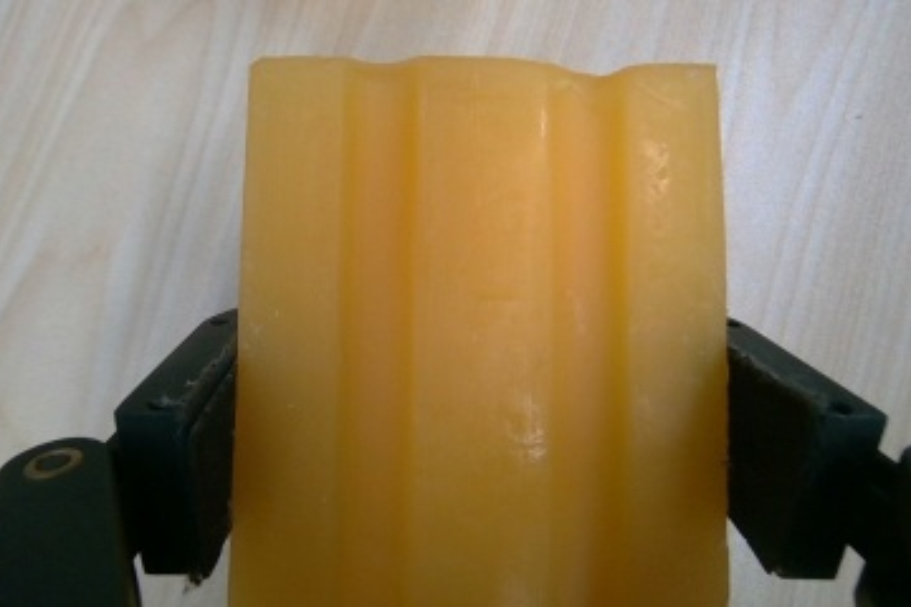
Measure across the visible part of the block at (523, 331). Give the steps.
Physical size ~ 6.8 cm
Edge pixels: (241, 331), (725, 331)
Apparent size = 725 - 241 = 484 px
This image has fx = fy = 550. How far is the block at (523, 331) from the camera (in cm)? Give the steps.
Distance from the camera = focal length * physical size / apparent size = 550 * 6.8 / 484 = 7.7 cm
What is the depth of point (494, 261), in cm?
7.4
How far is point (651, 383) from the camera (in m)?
0.075
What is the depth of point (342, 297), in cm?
7.6
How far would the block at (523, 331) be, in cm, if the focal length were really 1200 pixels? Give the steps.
Distance from the camera = focal length * physical size / apparent size = 1200 * 6.8 / 484 = 16.9 cm
